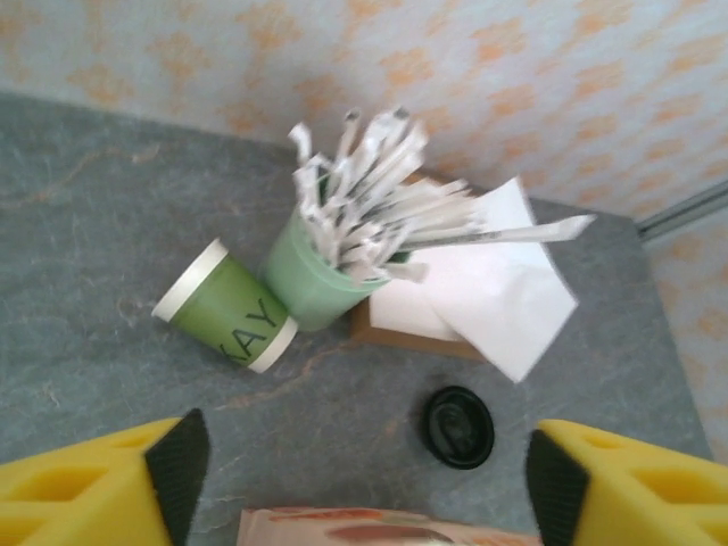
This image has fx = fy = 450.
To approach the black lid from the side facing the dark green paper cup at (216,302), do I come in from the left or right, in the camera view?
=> left
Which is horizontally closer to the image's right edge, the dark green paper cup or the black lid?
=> the black lid
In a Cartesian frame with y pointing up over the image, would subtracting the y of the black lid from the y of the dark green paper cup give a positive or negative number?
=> positive
